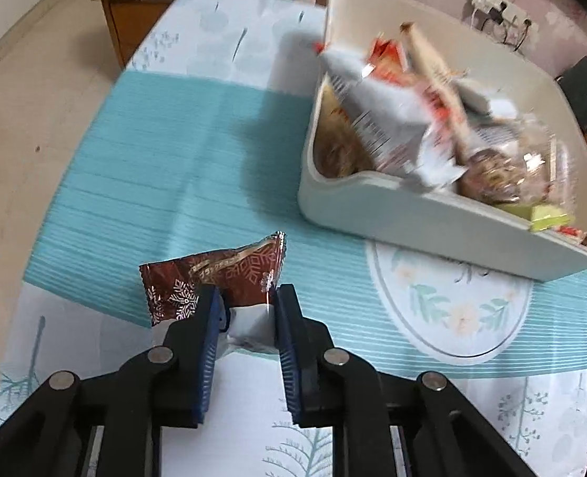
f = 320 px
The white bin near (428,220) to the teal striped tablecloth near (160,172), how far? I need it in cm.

I get 19.6cm.

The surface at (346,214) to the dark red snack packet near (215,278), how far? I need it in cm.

I get 11.7cm.

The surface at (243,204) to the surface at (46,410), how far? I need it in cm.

I get 20.1cm.

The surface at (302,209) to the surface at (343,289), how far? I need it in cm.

I get 6.3cm.

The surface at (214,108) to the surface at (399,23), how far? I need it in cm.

I get 22.2cm.

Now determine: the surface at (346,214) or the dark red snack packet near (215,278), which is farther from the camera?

The surface at (346,214) lies farther out.

